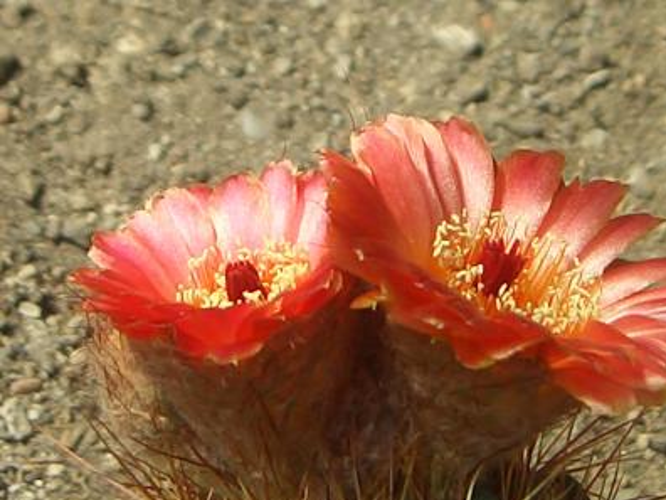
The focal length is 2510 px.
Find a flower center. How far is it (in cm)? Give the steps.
Pixel: (515, 273)
Edges: (436, 236), (596, 310)
Apparent span = √((596 - 436)² + (310 - 236)²) = 176 px
Physical span ≈ 1.8 cm
Depth = focal length × physical span / apparent span = 2510 × 1.8 / 176 = 25.7 cm
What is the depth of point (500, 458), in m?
0.265
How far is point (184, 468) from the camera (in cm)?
27.8
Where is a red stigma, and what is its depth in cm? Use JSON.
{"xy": [498, 265], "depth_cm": 25.7}
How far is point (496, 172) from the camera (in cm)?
27.1
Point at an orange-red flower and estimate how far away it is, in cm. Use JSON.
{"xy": [518, 263], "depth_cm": 25.9}
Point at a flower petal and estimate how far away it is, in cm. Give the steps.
Pixel: (399, 184)
Edges: (367, 127), (429, 248)
Apparent span = √((429 - 367)² + (248 - 127)²) = 136 px
Physical span ≈ 1.4 cm
Depth = focal length × physical span / apparent span = 2510 × 1.4 / 136 = 25.8 cm
